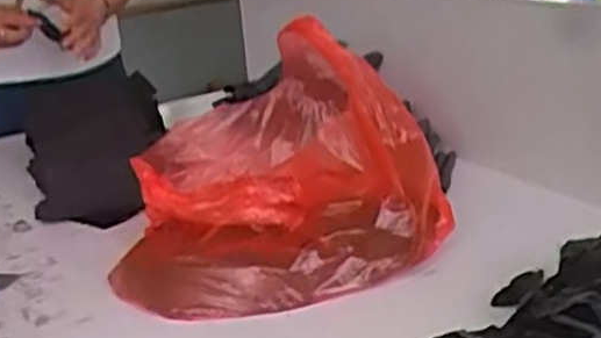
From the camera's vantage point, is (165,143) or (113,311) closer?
(113,311)

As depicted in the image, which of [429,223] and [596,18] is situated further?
[596,18]

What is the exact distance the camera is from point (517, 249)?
3.050 ft

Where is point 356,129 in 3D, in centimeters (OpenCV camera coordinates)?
(6.3, -4.5, 97.3)

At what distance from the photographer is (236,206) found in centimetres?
95.9

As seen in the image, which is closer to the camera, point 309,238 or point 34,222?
point 309,238

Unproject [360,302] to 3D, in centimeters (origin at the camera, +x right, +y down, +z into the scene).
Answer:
(6.3, 14.1, 89.5)

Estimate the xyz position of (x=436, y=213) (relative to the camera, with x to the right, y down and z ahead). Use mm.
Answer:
(155, 51, 978)

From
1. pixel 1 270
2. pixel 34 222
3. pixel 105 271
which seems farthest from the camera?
pixel 34 222

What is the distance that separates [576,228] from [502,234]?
0.080 m

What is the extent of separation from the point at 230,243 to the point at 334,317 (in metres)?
0.161

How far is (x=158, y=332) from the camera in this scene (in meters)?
0.872

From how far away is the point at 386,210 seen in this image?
907 mm

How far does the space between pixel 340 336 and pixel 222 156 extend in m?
0.395

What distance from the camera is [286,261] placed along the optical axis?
0.925 m

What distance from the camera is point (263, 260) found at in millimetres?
942

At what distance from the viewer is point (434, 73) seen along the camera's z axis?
52.41 inches

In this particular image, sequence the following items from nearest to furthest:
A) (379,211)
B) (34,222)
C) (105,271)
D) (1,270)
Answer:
(379,211)
(105,271)
(1,270)
(34,222)

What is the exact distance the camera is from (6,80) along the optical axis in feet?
5.862

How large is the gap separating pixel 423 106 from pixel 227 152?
349mm

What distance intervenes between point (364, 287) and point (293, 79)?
1.111 feet

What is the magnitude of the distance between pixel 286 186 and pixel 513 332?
444mm

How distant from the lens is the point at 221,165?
113.8 cm
